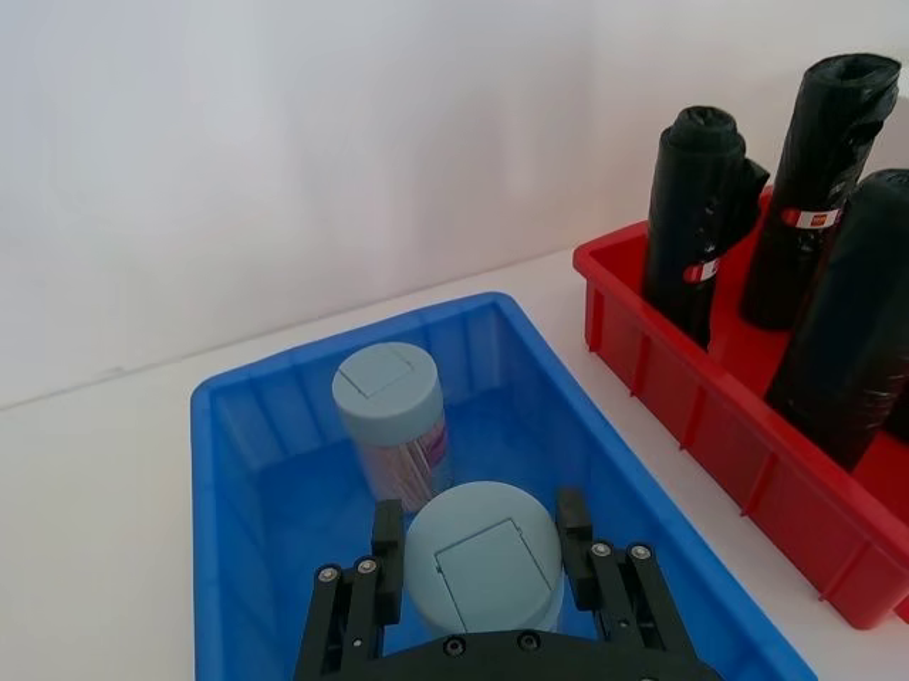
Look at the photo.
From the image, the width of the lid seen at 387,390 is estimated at 45 mm.
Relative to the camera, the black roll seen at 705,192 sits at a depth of 253 mm.
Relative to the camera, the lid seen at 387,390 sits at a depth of 247 mm.
